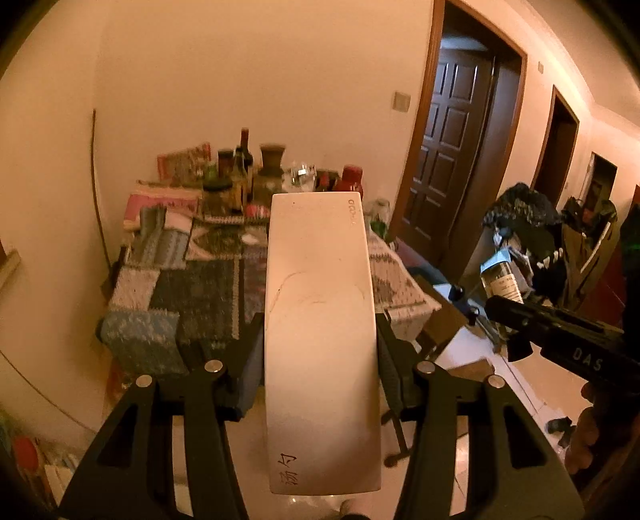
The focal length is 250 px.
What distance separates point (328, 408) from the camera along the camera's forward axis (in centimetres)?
8.9

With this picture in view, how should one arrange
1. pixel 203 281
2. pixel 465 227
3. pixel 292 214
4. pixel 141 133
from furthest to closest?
pixel 465 227, pixel 141 133, pixel 203 281, pixel 292 214

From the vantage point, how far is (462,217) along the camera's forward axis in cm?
172.2

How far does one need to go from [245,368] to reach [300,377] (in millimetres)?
26

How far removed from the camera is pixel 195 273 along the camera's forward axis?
53.4cm

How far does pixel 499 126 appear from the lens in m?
1.203

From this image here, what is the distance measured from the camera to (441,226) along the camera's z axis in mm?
1928

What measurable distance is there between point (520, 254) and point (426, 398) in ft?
5.344

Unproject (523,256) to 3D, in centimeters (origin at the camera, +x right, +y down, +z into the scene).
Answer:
(124.9, -1.0, 113.8)

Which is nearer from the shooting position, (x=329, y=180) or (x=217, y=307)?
(x=217, y=307)

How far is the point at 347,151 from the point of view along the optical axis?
3.412 feet

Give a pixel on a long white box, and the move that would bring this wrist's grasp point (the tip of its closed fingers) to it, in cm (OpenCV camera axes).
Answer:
[320, 320], offset (0.0, -0.8, -2.5)

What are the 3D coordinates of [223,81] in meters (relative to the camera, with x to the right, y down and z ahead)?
(-0.384, -0.692, 0.727)

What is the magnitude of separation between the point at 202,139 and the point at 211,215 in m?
0.427

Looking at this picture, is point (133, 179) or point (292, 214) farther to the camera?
point (133, 179)

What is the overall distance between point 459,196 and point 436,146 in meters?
0.477

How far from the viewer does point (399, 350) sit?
0.088 metres

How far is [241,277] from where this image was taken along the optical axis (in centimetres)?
55.3
